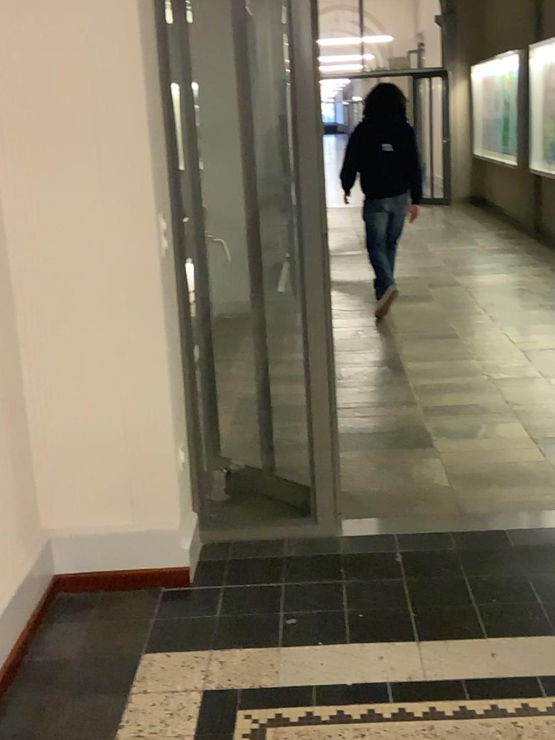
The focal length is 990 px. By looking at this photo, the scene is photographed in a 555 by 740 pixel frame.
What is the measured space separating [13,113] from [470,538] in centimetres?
211

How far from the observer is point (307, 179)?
3344mm

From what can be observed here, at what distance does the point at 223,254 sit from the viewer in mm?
3462

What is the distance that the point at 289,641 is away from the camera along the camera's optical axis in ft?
9.70

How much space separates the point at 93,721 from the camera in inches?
103

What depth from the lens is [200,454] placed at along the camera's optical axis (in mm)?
3668

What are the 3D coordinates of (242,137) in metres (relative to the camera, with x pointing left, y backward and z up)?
(0.12, -3.33, 0.79)

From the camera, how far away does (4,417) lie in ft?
10.2

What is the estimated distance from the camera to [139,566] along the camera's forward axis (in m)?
3.39

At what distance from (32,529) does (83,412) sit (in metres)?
0.42

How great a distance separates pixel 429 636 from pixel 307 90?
1785 millimetres

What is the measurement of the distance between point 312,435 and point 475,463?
1.00 metres

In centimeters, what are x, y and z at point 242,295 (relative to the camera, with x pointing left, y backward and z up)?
(12, -351, 26)

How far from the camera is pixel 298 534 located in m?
3.67

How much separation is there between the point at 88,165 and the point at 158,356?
0.65 m

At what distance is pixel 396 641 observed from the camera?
2.91 meters

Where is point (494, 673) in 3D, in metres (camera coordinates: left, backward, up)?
(-0.59, -2.71, -0.82)
